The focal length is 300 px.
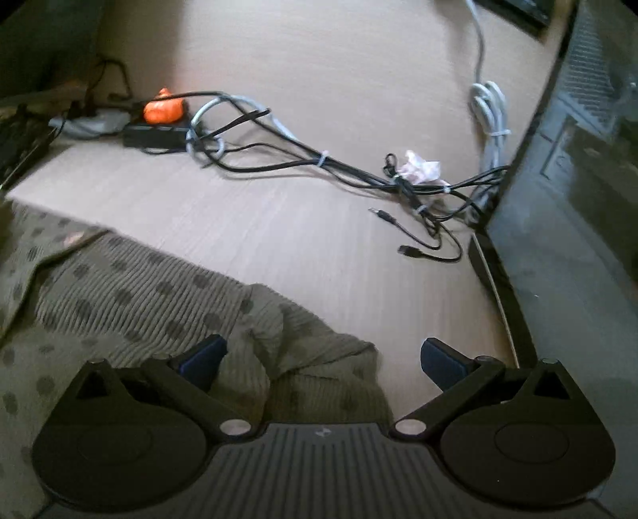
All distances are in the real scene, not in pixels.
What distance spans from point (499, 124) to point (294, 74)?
25.6 cm

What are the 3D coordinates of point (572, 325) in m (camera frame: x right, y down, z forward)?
(0.173, 0.036, 0.155)

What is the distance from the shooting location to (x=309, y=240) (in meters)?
0.27

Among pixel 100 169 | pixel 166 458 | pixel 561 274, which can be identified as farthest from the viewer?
pixel 100 169

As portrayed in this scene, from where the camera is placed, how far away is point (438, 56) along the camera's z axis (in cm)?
26.7

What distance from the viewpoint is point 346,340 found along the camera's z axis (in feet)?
0.55

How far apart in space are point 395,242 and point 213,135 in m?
0.26

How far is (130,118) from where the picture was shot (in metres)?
0.37

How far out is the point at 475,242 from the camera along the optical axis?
32.1cm

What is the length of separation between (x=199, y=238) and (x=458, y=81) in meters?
0.34

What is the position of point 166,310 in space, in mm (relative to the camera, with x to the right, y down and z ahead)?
(-75, 17, 126)

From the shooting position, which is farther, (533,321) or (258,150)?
(258,150)

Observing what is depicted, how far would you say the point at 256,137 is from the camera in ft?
1.24

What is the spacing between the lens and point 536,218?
224 mm

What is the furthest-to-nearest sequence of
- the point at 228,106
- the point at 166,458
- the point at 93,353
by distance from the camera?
the point at 228,106 > the point at 93,353 > the point at 166,458

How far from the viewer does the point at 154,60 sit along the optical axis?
30.6 centimetres

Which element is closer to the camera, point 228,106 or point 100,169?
point 100,169

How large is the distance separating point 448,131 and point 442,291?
208mm

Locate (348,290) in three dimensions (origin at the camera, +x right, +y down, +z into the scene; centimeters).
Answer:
(1.8, 1.3, 24.0)

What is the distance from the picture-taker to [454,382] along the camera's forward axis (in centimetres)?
9.8

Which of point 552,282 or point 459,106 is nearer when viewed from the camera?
point 552,282

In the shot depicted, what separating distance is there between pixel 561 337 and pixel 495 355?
7.4cm

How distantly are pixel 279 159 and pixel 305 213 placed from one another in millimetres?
124
